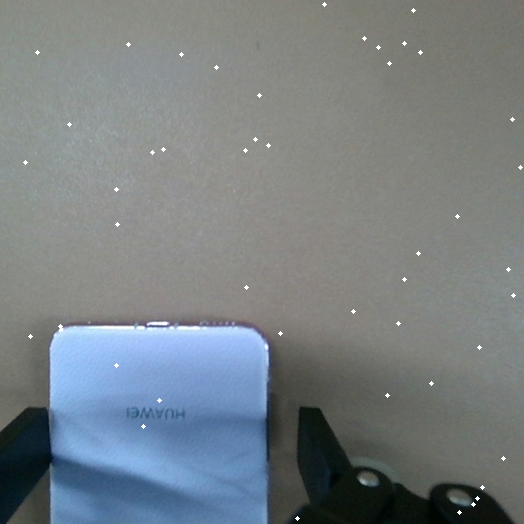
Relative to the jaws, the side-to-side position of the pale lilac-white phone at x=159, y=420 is 0.5 cm to the left.
